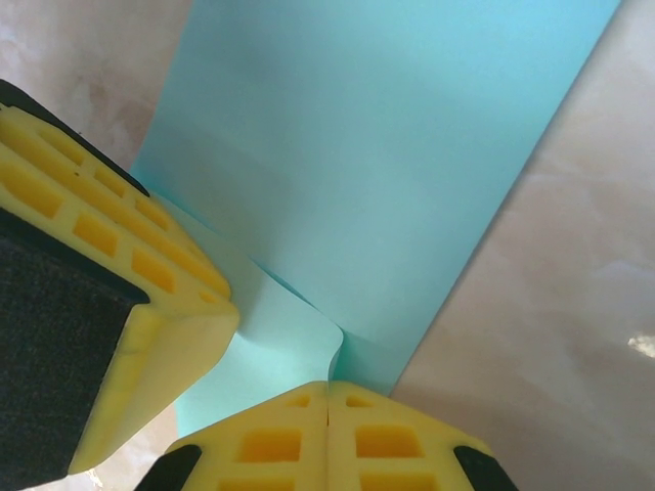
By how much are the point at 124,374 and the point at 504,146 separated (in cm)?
7.9

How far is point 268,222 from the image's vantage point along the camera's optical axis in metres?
0.099

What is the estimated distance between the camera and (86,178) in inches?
3.19

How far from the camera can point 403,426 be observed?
0.069m

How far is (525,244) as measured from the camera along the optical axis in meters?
0.076

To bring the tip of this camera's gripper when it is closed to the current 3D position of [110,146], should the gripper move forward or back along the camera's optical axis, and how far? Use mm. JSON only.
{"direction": "forward", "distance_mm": 28}

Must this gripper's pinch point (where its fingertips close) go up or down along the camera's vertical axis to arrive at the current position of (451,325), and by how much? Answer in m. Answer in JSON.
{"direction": "up", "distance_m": 0.020}

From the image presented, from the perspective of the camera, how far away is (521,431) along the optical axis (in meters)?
0.077

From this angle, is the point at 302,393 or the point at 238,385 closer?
the point at 302,393

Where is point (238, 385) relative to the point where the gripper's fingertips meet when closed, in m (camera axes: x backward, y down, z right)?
(-0.011, 0.000, -0.024)

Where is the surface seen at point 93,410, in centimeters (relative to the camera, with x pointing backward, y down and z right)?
(-6.5, 2.6, -3.8)

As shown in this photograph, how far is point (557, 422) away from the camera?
0.075 m

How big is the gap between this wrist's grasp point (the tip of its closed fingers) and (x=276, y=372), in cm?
1.5

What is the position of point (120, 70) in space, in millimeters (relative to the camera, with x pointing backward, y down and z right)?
(-118, -53, -62)

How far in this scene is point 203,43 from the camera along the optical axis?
0.345 feet

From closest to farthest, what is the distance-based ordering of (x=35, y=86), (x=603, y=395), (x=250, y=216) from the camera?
(x=603, y=395) → (x=250, y=216) → (x=35, y=86)

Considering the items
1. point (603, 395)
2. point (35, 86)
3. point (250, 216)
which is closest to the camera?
point (603, 395)

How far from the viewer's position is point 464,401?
0.082 meters

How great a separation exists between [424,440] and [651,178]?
5.8 cm

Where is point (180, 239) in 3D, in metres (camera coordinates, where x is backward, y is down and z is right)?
(-0.099, -0.002, -0.036)

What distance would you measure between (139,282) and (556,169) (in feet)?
0.253

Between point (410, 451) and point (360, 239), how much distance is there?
0.043 m

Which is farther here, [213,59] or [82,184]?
[213,59]

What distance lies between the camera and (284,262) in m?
0.098

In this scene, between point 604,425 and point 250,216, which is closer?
point 604,425

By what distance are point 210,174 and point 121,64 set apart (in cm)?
4.8

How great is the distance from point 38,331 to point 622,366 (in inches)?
3.71
